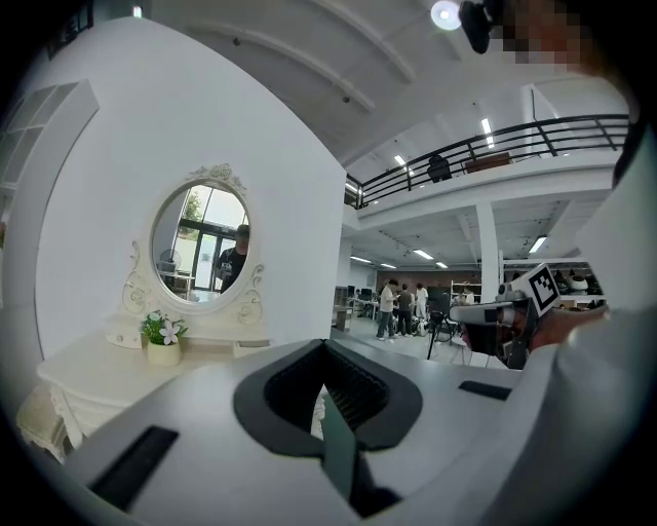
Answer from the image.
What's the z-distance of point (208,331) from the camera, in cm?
About 57.0 cm
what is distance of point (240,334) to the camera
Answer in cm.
About 65.4 cm
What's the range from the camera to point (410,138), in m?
About 3.602 m
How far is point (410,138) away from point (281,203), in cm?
About 521.5 cm
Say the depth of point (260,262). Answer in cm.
About 73.1 cm
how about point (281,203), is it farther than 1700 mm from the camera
No
